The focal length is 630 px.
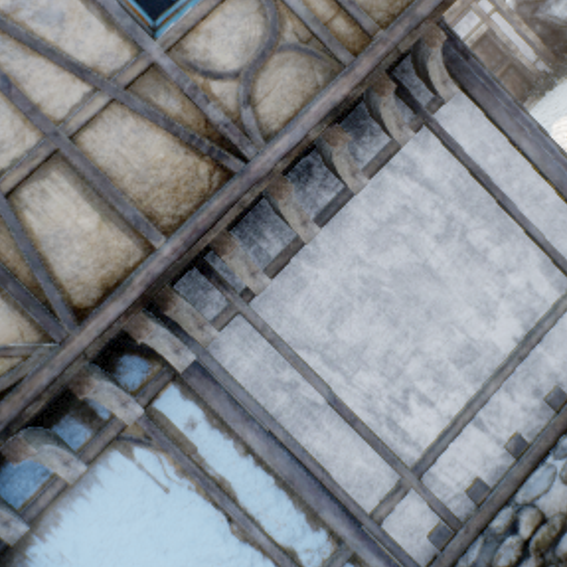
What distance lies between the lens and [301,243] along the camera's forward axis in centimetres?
459

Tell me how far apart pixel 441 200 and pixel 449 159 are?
0.33 m

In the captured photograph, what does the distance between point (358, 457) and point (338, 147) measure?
2.25 m

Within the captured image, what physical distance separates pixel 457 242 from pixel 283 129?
175 cm

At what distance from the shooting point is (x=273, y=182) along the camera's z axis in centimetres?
409

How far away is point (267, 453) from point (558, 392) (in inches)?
88.6

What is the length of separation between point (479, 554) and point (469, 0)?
47.9 ft

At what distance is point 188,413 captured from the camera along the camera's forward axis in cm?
458

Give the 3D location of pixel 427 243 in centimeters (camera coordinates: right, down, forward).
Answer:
(108, -33, 480)

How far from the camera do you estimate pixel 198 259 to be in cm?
445

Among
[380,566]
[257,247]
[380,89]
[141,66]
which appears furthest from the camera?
[380,566]

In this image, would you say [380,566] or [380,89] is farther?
[380,566]

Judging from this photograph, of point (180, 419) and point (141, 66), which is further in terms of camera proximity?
point (180, 419)

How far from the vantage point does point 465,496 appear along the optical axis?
501 centimetres

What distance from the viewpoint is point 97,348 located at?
396cm

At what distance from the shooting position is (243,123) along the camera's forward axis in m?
3.89

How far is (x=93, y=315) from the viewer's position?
12.4 feet

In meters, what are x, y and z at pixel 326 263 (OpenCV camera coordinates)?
(0.31, -0.17, 4.67)

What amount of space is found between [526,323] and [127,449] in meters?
3.08

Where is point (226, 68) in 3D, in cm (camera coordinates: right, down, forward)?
(-37, -138, 384)

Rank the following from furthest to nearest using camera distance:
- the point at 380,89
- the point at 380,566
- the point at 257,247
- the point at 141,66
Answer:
1. the point at 380,566
2. the point at 257,247
3. the point at 380,89
4. the point at 141,66

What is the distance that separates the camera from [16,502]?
4420mm
